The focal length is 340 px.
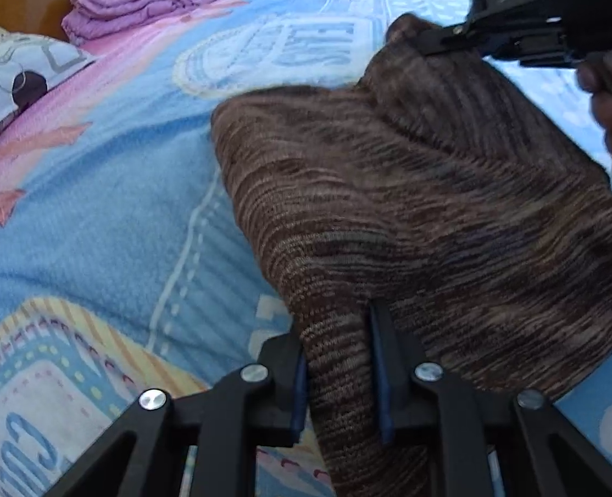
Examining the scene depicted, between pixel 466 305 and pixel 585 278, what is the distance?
0.231 feet

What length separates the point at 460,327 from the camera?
0.124 metres

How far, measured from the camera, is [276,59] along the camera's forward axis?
14.36 inches

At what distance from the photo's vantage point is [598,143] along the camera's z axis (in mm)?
222

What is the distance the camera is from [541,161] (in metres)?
0.160

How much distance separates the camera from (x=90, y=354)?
14.4 centimetres

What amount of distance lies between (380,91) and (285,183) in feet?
0.365

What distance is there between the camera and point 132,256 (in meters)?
0.182

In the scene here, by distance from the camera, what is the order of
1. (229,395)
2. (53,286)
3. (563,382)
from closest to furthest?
(229,395), (563,382), (53,286)

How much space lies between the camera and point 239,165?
0.516ft

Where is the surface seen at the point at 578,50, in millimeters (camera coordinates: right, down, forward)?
(153, -111, 118)

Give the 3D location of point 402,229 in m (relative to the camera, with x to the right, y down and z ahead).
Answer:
(0.042, -0.008, 0.141)

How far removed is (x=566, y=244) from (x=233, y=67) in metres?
0.390

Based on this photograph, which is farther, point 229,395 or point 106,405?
point 106,405

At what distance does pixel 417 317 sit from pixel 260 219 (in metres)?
0.073

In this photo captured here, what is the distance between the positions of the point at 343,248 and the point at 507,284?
7.9cm

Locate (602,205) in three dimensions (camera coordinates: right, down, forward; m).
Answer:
(0.162, -0.020, 0.130)

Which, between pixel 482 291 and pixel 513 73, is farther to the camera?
pixel 513 73

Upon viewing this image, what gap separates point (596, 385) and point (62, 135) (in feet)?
1.676

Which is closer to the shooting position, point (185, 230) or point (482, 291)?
point (482, 291)

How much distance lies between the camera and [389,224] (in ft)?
0.462

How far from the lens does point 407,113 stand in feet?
0.615

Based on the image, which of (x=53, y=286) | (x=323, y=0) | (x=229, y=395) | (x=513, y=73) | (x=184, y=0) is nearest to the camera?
(x=229, y=395)
